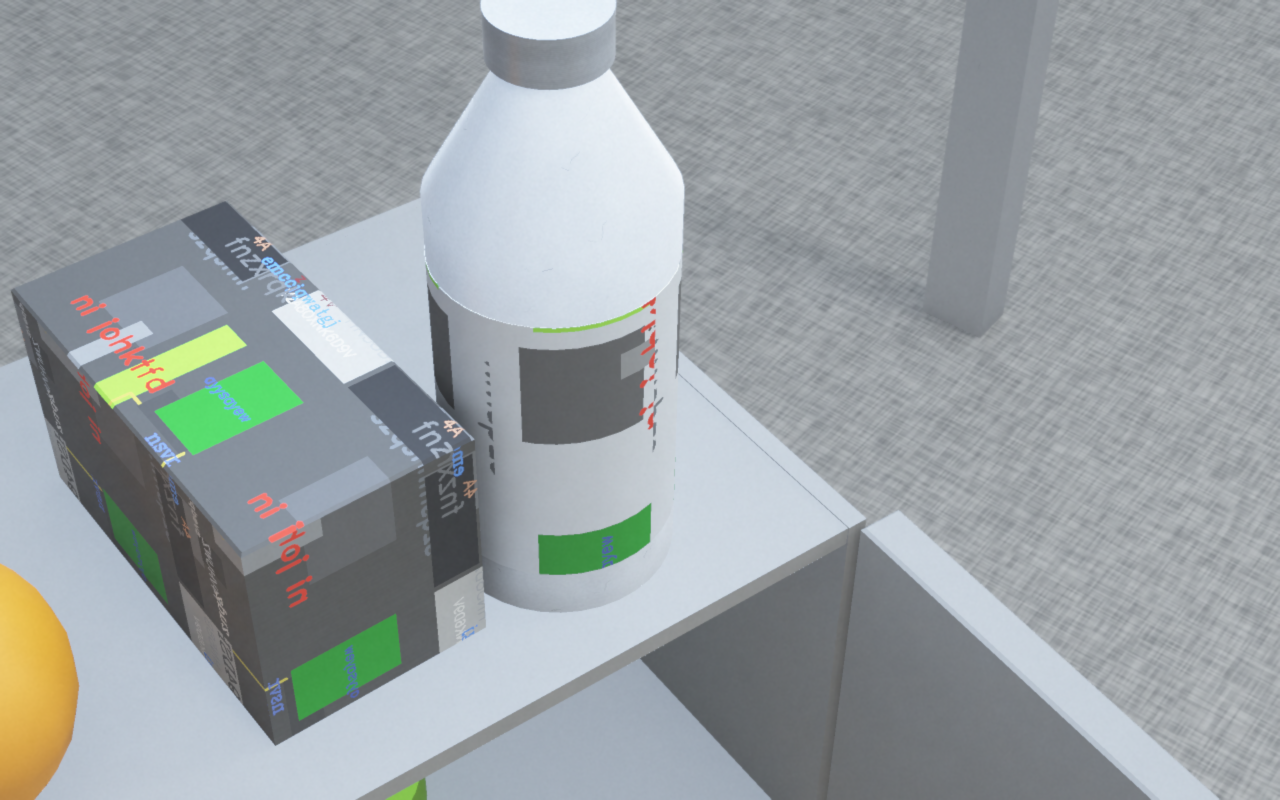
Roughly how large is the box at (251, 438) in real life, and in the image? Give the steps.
Physical size ≈ 13.9 cm
Opposite edges: (102, 252), (428, 659)
Size in the image = √((428 − 102)² + (659 − 252)²) = 521 px
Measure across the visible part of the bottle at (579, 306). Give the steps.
Physical size ≈ 6.1 cm
Opposite edges: (429, 306), (680, 306)
Size in the image = 680 − 429 = 251 px
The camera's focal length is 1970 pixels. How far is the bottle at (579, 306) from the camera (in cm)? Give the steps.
Distance = focal length × physical size ÷ size in the image = 1970 × 6.1 ÷ 251 = 47.9 cm
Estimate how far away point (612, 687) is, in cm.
70.1
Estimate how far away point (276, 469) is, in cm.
46.7
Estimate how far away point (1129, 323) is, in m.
2.462
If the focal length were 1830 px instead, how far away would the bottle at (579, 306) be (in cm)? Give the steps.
Distance = focal length × physical size ÷ size in the image = 1830 × 6.1 ÷ 251 = 44.5 cm
